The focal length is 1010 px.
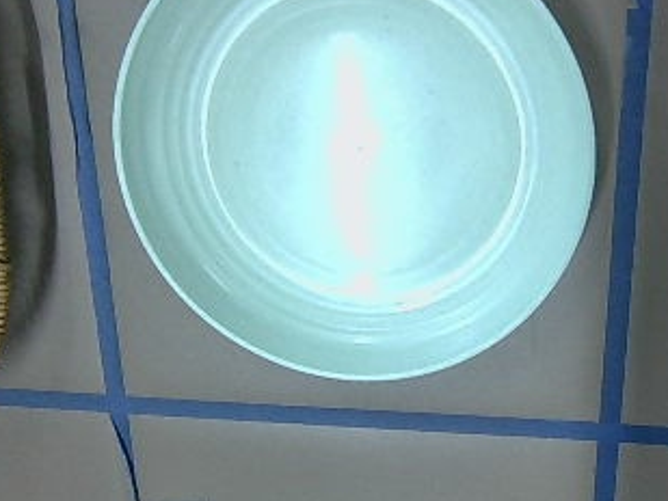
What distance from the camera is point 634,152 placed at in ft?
1.339

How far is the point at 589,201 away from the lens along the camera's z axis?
1.304ft

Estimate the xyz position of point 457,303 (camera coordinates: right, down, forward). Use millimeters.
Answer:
(53, 23, 432)

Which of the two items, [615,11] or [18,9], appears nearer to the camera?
[615,11]

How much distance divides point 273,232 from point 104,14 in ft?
0.377

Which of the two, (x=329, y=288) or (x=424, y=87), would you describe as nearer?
(x=424, y=87)

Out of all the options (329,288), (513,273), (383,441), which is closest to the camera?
(513,273)

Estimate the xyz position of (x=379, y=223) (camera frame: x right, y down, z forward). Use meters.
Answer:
(0.020, -0.012, 0.435)

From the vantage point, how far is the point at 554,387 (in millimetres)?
451

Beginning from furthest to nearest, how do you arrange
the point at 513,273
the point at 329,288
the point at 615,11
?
the point at 329,288 → the point at 513,273 → the point at 615,11

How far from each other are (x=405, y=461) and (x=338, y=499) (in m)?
0.042

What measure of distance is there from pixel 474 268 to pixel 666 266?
0.271ft

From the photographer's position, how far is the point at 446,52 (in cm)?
40.5

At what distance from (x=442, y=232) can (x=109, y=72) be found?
0.158 metres

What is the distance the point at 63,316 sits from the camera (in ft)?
1.622

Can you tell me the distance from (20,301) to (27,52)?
0.119m

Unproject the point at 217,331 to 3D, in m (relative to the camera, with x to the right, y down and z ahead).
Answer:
(-0.054, 0.038, 0.479)

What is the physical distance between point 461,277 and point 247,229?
0.314 ft

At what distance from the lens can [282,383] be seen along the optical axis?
48.1cm

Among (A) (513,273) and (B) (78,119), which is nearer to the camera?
(A) (513,273)

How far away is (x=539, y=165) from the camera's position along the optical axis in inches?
15.97

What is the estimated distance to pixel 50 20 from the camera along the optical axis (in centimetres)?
44.7

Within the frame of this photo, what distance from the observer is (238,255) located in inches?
17.69
